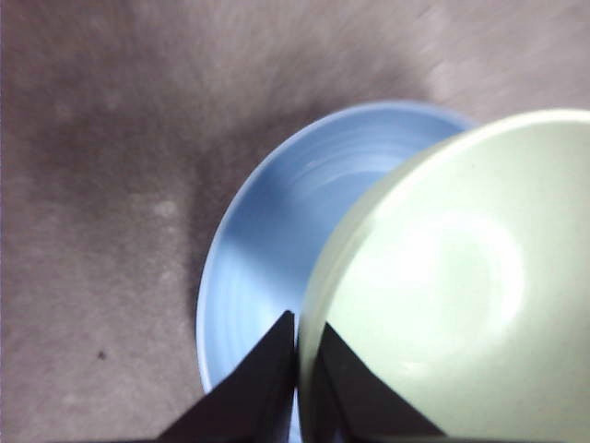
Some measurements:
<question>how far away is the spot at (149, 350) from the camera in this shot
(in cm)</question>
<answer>19.2</answer>
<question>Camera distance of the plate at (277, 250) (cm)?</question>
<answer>20.6</answer>
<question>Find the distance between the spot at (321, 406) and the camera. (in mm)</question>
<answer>94</answer>
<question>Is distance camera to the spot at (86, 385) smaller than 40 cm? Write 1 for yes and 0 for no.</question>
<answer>1</answer>
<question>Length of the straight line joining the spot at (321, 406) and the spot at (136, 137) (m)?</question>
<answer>0.150</answer>
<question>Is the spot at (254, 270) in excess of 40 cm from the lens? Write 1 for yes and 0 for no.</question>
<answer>0</answer>
